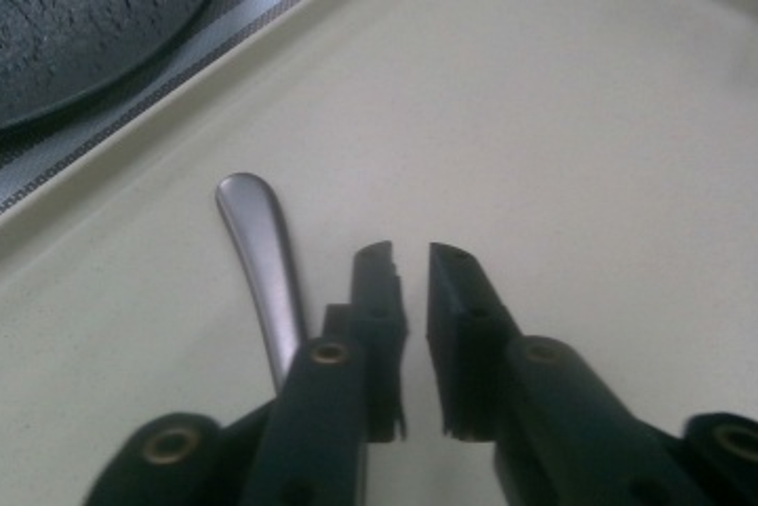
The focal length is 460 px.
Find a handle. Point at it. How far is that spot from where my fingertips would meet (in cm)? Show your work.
Where the fingertips would meet: at (408, 279), depth ≈ 11.2 cm
Handle: at (264, 262), depth ≈ 14.1 cm
Forward = object depth - fingertip depth = 14.1 - 11.2 = 2.9 cm
Right of the fingertips ≈ -4.2 cm
Down from the fingertips ≈ -0.3 cm
Total distance = √(forward² + right² + down²) = √(2.9² + (-4.2)² + (-0.3)²) = 5.1 cm
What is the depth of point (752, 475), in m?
0.051
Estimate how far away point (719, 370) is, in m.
0.141
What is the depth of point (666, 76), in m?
0.198
